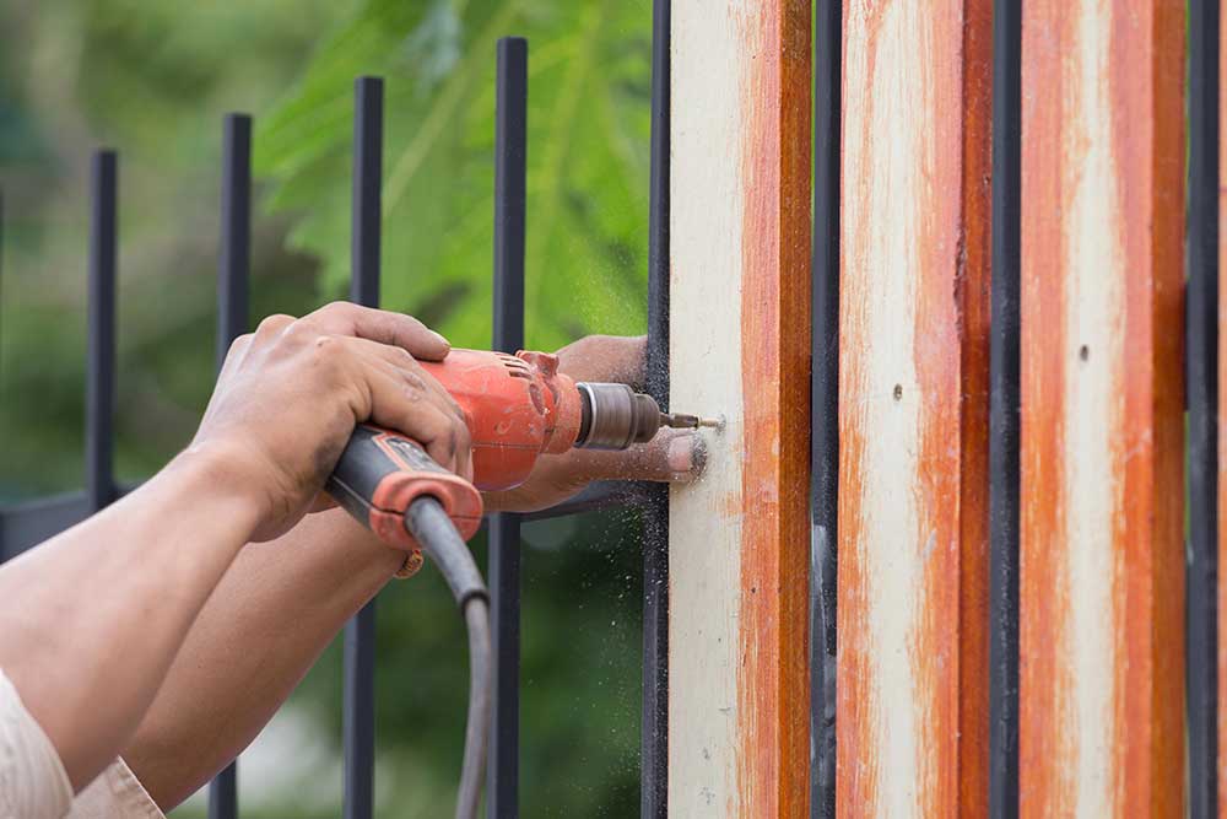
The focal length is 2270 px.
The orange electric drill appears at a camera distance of 1.45 meters.
